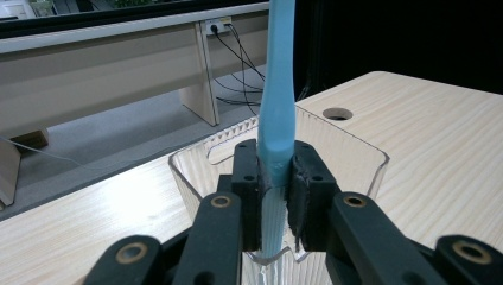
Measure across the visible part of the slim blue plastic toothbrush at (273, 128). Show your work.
Physical size ≈ 1.2 cm
Opposite edges: (259, 128), (294, 128)
Apparent size = 294 - 259 = 35 px
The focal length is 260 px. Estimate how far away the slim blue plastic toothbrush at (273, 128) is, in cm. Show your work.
Distance from the camera = focal length · physical size / apparent size = 260 · 1.2 / 35 = 8.9 cm
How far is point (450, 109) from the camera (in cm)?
41.3
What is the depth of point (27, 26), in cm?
73.2
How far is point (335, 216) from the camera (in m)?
0.070
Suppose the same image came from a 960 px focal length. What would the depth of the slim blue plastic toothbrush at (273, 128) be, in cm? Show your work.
Distance from the camera = focal length · physical size / apparent size = 960 · 1.2 / 35 = 32.9 cm
